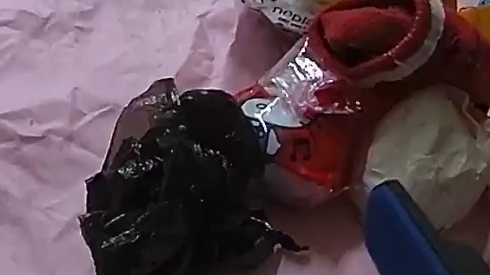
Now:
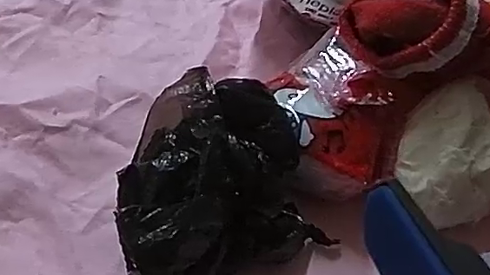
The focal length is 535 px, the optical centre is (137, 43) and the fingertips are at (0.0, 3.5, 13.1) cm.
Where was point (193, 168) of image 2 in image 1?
[158, 176]
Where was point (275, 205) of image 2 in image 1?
[242, 212]
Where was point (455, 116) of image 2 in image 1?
[423, 124]
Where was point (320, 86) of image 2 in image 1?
[287, 96]
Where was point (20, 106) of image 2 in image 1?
out of view
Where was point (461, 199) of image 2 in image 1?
[430, 205]
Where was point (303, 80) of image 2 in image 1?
[272, 90]
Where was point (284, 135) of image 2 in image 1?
[248, 144]
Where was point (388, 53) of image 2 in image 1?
[356, 63]
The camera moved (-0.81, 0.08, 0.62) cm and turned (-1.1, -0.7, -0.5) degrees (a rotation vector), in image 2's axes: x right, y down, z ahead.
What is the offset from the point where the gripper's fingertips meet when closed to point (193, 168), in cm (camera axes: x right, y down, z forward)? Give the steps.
In image 1: (158, 176)
Lens distortion: small
Corrected for the turn = (158, 176) rotated by (1.1, 0.7, 0.5) degrees = (163, 165)
Disparity in x = 163 − 193 = -30 px
Pixels from centre = 163 − 137 = 26 px
Depth = (focal length × move right − pixels from centre × move ahead) ÷ disparity = (535 × (-0.81) − 26 × 0.62) ÷ (-30) = (-433.35 − 16.12) ÷ (-30) = -449.47 ÷ (-30) = 15.0 cm
Right of the camera = (x − centre x) × depth ÷ focal length = (193 − 137) × 15.0 ÷ 535 = 1.6 cm
Down from the camera = (y − centre y) × depth ÷ focal length = (168 − 43) × 15.0 ÷ 535 = 3.5 cm
From the fingertips = (right, down, depth) − fingertips = (1.6, 3.5, 15.0) − (0.0, 3.5, 13.1) = (1.6, 0.0, 1.9) cm
Between the fingers? no
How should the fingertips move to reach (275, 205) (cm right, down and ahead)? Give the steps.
In image 1: (242, 212)
Lens distortion: too large to triangulate
Depth ≈ 15.1 cm
Right of the camera ≈ 4.1 cm
Down from the camera ≈ 4.9 cm
From the fingertips = (right, down, depth) − fingertips = (4.1, 4.9, 15.1) − (0.0, 3.5, 13.1) = (4.1, 1.4, 2.0) cm
Between the fingers? no
